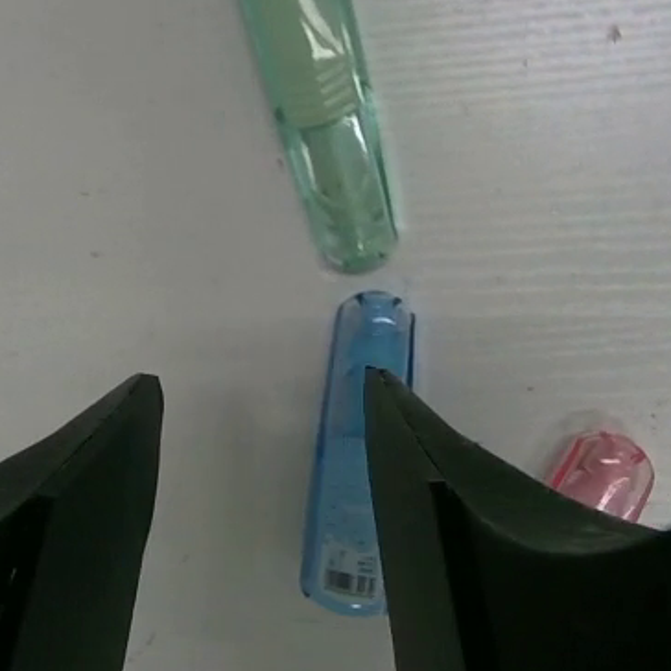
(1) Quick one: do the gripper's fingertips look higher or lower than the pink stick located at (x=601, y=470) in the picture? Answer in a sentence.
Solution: The gripper's fingertips are higher in the picture.
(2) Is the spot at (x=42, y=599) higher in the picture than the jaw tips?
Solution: No.
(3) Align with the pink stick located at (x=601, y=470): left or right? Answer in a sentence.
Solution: With the gripper as reference, the pink stick located at (x=601, y=470) sits to the right.
